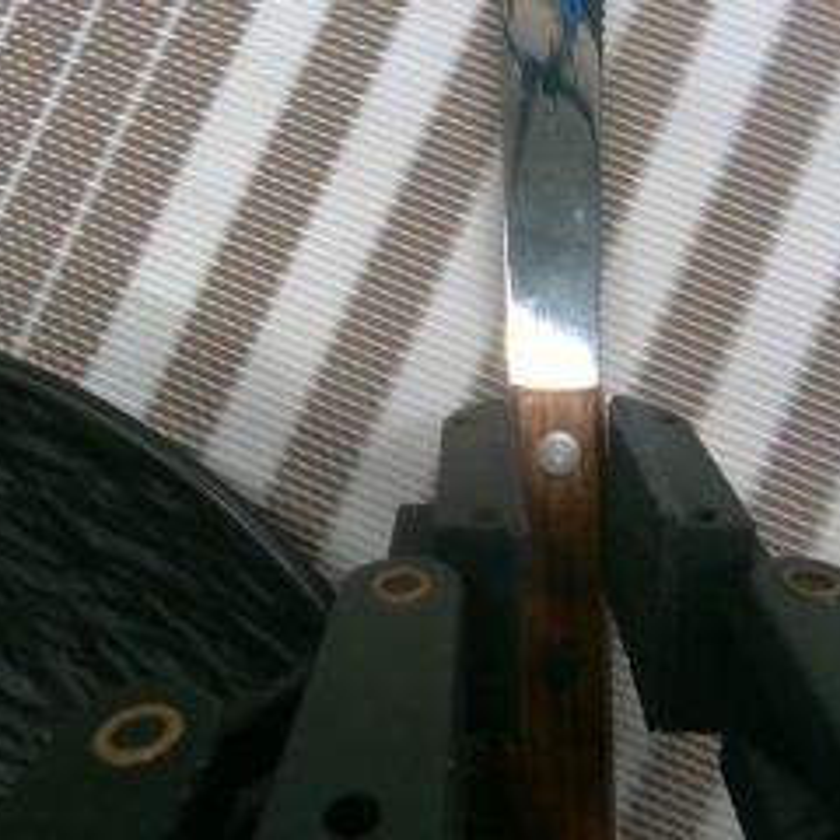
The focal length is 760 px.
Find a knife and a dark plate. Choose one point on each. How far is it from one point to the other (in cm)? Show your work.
Knife: at (558, 264), depth ≈ 9.4 cm
Dark plate: at (8, 561), depth ≈ 10.0 cm
Difference across the image ≈ 8.2 cm
Depth difference = 10.0 - 9.4 = 0.6 cm
Straight-line distance = √(difference across the image² + depth difference²) = √(8.2² + 0.6²) = 8.2 cm
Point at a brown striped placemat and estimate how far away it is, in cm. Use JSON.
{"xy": [162, 194], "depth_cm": 12.2}
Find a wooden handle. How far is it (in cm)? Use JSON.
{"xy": [565, 750], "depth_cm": 9.1}
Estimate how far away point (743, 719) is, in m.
0.072
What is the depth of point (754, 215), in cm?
11.9
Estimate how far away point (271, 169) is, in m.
0.121
